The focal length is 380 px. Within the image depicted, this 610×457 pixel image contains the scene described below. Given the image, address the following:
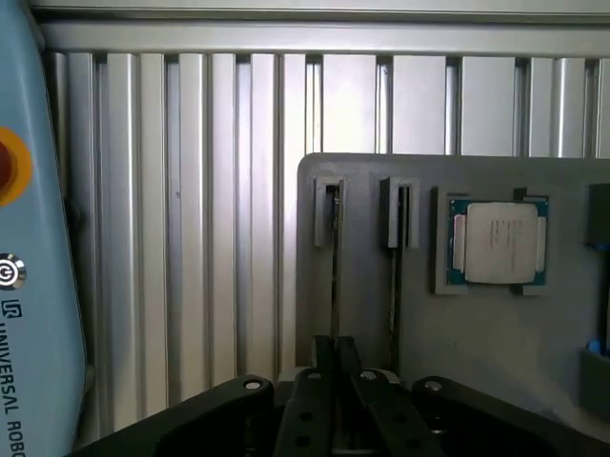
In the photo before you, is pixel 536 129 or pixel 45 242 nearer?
pixel 45 242

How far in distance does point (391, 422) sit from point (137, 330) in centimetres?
17.7

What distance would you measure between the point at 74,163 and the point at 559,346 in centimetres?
29.4

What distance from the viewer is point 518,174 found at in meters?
0.206

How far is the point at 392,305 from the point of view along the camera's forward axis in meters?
0.197

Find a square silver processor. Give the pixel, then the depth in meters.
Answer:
(497, 243), 0.193 meters

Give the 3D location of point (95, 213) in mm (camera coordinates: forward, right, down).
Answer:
(213, -119, -11)

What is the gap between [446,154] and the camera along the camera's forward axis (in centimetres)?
21.5

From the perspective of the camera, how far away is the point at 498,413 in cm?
8.7

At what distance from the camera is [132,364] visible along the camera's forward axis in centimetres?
21.5

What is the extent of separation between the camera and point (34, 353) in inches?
6.97

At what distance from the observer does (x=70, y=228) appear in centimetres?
19.5

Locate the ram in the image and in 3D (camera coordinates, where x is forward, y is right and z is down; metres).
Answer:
[335,268], at (0.203, 0.017, 0.019)

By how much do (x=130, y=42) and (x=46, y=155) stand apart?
83 millimetres

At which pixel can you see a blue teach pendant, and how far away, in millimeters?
(29,314), 175 millimeters

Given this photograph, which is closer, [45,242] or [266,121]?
[45,242]

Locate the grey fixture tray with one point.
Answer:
(477,352)

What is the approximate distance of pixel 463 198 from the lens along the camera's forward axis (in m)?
0.196

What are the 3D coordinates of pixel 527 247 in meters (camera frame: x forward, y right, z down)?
(0.194, 0.116, 0.007)

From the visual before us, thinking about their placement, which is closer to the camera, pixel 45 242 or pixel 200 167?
pixel 45 242

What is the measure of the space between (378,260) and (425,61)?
0.381 ft
